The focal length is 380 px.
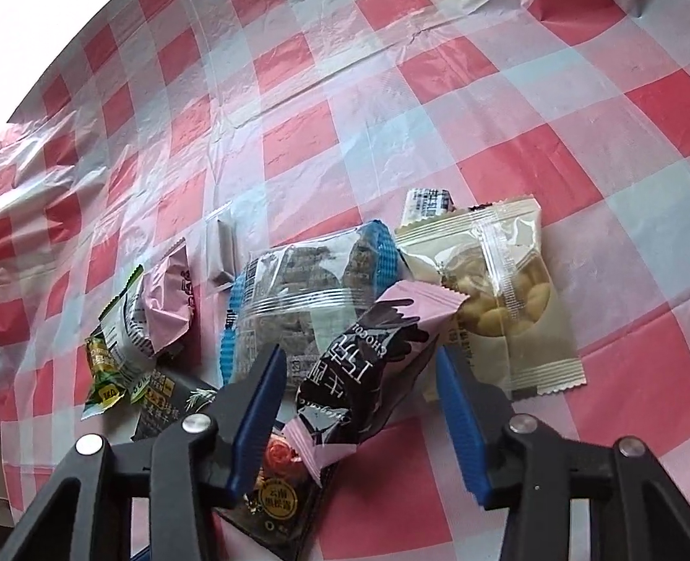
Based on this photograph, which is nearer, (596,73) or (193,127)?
(596,73)

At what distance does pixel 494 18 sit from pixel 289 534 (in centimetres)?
33.8

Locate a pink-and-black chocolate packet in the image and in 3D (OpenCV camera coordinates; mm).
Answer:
(356, 382), at (4, 35, 126)

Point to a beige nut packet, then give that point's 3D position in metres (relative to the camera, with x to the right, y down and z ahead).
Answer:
[499, 308], at (0.055, 0.011, 0.129)

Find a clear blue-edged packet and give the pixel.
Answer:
(307, 290)

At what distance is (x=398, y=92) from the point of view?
0.740ft

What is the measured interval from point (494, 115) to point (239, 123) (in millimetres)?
207

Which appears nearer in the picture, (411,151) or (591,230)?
(591,230)

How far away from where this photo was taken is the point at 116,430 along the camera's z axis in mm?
219

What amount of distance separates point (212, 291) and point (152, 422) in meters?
0.09

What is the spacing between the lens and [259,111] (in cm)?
28.7

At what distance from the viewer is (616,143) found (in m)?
0.15

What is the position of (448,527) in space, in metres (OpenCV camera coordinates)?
(0.038, 0.095, 0.119)

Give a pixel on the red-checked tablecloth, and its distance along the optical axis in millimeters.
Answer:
(480, 73), 202 millimeters

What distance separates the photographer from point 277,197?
0.760 feet

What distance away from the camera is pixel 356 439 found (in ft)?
0.41

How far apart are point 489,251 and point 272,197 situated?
0.14m

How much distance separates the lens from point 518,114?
0.18 metres

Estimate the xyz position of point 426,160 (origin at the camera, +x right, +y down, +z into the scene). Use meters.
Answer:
(0.043, -0.064, 0.194)

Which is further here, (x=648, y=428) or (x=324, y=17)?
(x=324, y=17)

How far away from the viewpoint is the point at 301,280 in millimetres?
170
